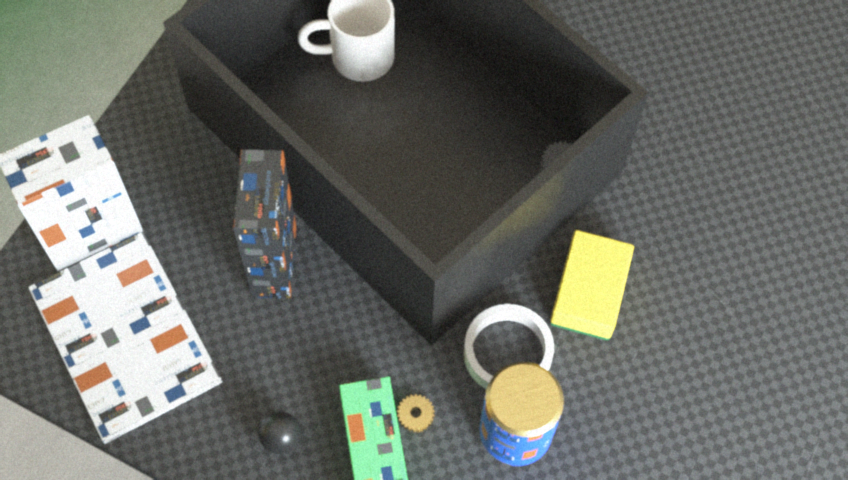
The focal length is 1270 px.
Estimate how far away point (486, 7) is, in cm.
138.9
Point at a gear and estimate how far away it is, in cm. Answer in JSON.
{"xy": [420, 406], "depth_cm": 129.8}
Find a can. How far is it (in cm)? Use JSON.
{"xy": [520, 413], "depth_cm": 119.1}
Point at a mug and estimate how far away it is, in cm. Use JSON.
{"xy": [352, 50], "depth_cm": 141.6}
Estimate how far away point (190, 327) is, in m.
1.329
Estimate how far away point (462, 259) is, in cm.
119.9
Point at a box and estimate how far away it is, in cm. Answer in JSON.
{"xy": [70, 192], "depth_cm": 125.2}
